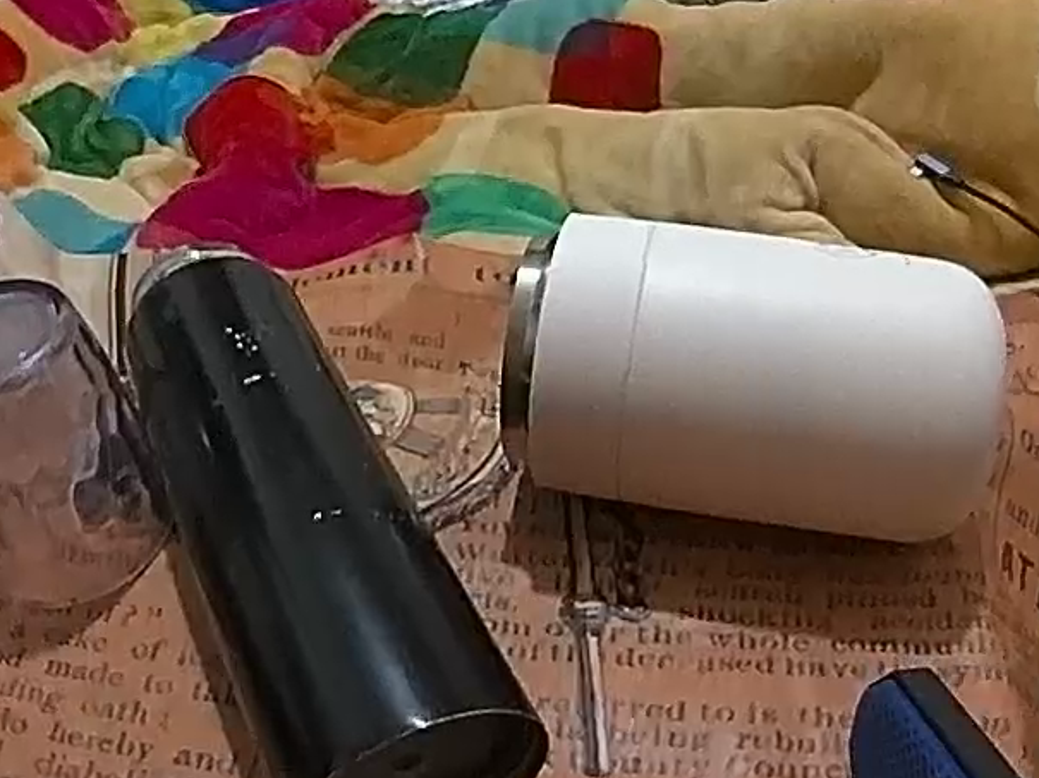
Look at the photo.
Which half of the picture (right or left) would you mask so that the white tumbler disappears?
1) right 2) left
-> 1) right
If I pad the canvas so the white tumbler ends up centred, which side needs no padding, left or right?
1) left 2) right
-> 1) left
